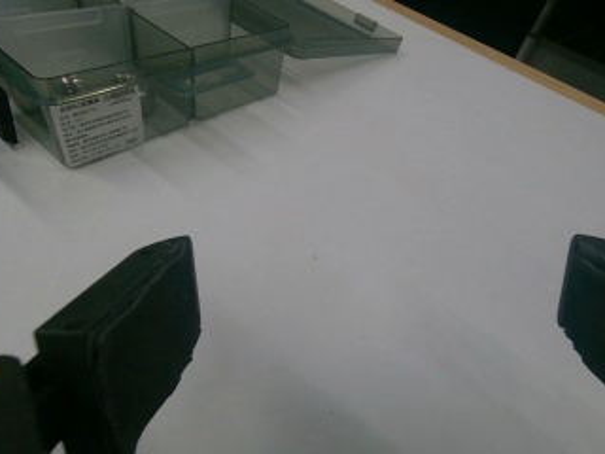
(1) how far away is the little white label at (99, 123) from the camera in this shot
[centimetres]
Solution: 16.6
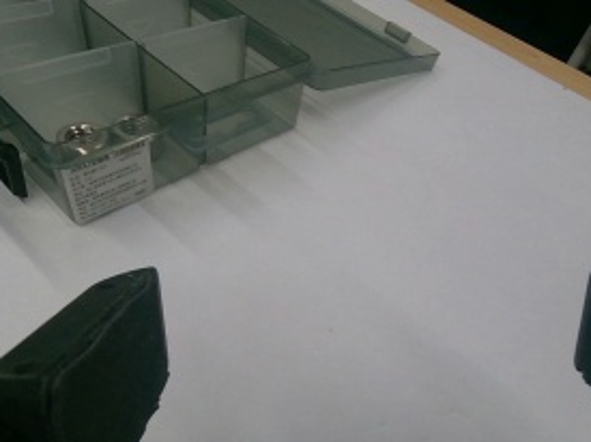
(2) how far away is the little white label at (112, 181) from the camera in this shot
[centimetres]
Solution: 18.2
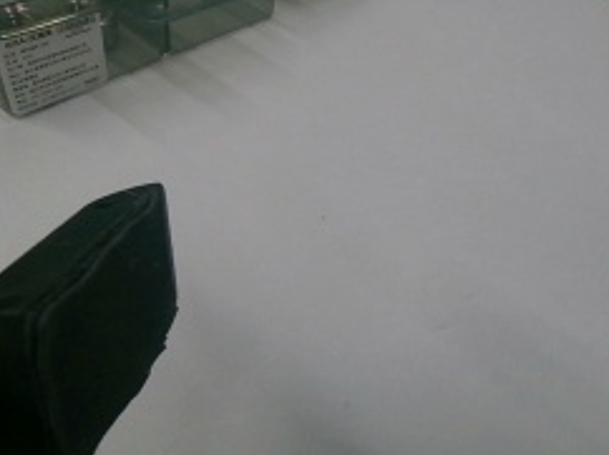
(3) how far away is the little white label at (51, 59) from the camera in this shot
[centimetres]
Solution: 17.8
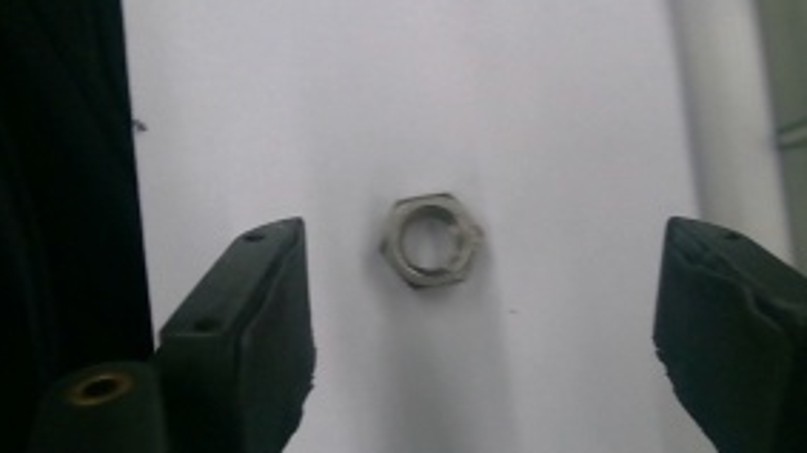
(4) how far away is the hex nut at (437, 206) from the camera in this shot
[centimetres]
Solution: 14.0
